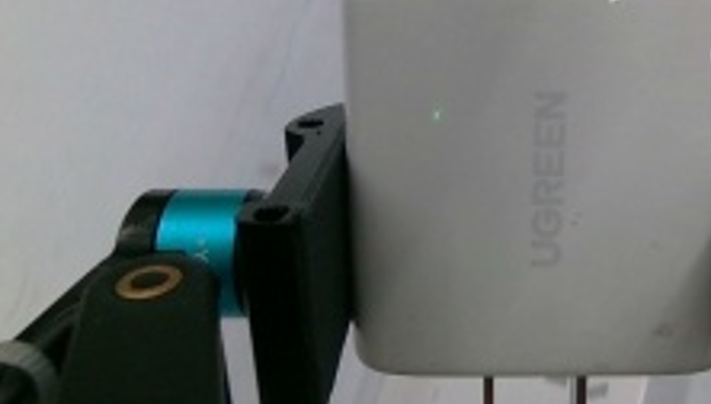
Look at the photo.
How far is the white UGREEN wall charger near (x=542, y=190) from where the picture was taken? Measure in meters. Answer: The camera is 0.086 m from the white UGREEN wall charger near (x=542, y=190).
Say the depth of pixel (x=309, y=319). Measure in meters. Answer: That's 0.077 m.
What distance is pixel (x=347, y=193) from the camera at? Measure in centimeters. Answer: I'd say 9.3 cm.
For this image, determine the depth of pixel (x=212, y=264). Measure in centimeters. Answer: That's 8.3 cm.
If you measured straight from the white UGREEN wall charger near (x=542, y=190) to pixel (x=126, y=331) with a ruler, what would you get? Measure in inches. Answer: About 1.9 in, straight-line.
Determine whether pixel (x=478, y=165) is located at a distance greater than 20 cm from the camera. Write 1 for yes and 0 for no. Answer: 0
